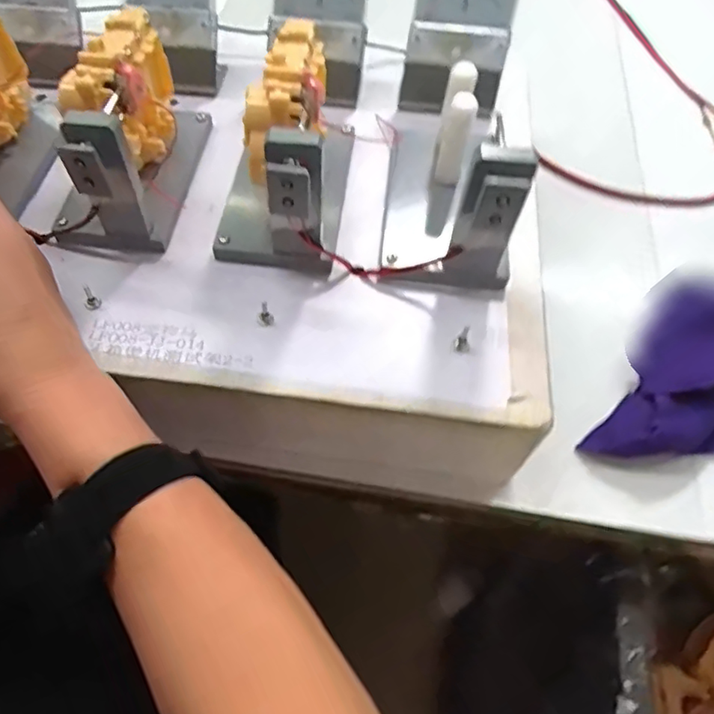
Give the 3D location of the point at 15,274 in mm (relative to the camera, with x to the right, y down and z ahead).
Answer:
(-148, -36, 234)

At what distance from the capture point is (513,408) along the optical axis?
290 mm

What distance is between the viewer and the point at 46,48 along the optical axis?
380 mm

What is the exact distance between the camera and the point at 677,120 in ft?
1.680

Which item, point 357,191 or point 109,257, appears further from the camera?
point 357,191

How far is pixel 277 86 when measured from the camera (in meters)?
0.279

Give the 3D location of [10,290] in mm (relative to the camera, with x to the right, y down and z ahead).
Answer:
(-148, -28, 231)

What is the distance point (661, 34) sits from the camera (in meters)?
0.589

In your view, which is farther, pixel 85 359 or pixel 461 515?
pixel 461 515

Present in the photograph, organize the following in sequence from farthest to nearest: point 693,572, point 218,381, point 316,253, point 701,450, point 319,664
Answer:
point 693,572 > point 701,450 > point 316,253 > point 218,381 > point 319,664

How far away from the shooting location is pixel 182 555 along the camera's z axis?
8.41 inches

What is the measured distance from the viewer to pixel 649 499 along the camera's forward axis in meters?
0.343

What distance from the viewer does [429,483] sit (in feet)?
1.096

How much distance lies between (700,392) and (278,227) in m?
0.259

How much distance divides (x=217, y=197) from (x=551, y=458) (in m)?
0.255

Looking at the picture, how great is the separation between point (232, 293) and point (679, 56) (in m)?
0.502

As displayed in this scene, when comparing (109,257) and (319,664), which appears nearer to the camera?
(319,664)

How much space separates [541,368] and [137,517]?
20.6cm

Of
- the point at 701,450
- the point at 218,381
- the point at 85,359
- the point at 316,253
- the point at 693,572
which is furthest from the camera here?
the point at 693,572

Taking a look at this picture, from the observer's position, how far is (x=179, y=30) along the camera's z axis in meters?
0.374

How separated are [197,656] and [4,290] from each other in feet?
0.547

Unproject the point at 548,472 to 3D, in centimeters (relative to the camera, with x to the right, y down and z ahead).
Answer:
(10.9, 6.7, 34.7)

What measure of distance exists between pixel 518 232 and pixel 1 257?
0.892ft
